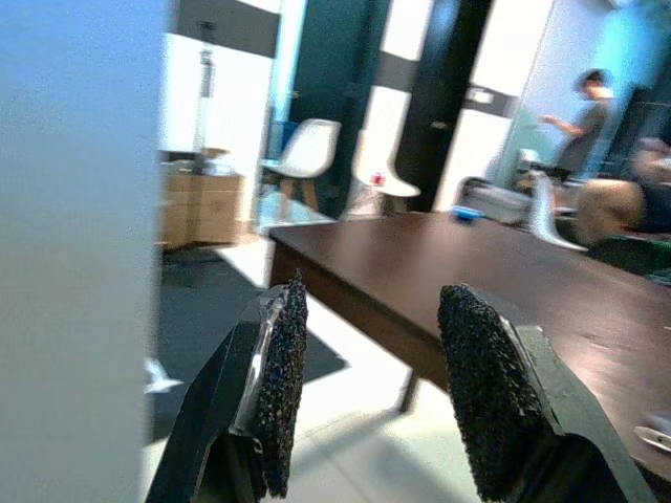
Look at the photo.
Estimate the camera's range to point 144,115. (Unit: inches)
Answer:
That's 13.4 inches.
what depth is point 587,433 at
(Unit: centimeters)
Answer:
Its depth is about 6.4 centimeters.
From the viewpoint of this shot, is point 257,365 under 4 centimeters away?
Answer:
No.
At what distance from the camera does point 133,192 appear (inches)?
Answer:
I'd estimate 14.1 inches.
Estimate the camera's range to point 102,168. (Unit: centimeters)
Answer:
Its depth is about 33.6 centimeters.
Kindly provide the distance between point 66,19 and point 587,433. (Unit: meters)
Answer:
Roughly 0.362 meters.
